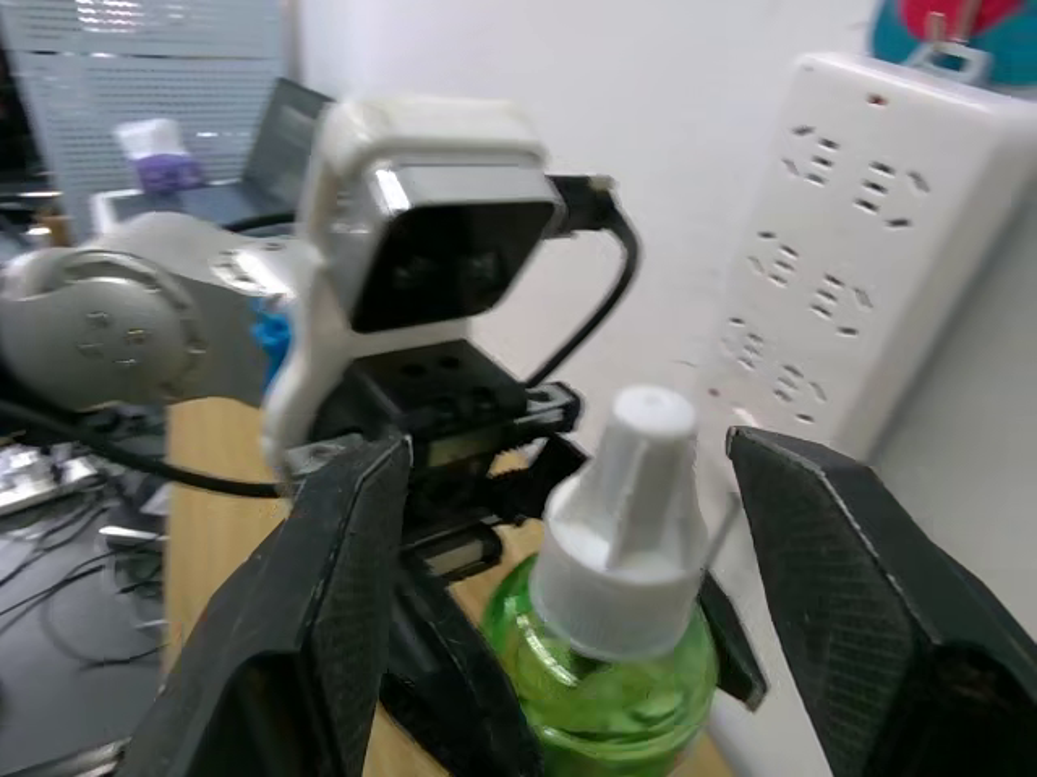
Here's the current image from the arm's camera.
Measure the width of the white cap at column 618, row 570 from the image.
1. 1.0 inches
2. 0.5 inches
1.
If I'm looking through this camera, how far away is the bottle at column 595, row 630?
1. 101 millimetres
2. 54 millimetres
1.
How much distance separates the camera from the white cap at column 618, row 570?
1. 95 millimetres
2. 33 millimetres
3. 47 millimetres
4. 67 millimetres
1.
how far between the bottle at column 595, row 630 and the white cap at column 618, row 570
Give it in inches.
0.5 inches
